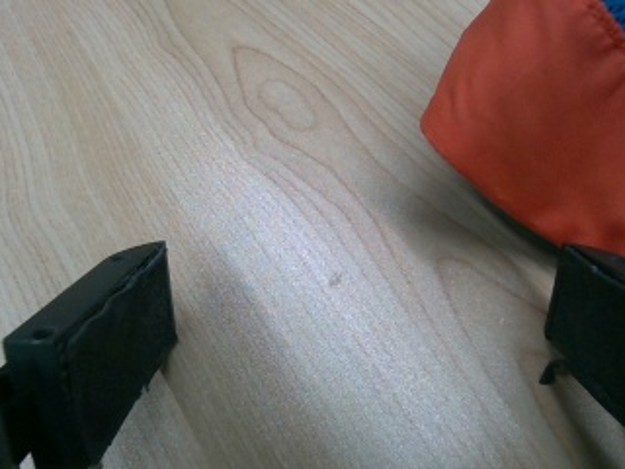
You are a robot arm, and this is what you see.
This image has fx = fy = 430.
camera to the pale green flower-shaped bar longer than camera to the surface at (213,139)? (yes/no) not in the image
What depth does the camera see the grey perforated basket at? not visible
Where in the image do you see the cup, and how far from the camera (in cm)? not visible
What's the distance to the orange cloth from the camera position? approx. 8.5 cm
